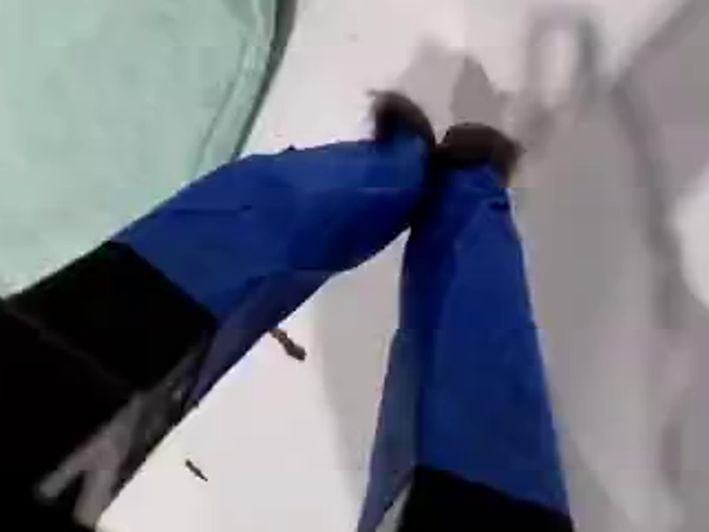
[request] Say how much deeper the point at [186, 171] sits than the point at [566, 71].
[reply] 48 mm.
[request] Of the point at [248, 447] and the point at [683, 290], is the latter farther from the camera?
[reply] No.
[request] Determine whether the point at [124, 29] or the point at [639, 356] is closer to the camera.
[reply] The point at [639, 356].
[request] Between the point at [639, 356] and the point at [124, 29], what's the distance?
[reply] 118 mm.
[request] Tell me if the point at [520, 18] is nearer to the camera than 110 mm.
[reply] No.
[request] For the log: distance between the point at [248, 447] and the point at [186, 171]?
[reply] 54 mm.
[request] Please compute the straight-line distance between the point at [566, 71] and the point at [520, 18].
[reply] 11 mm.
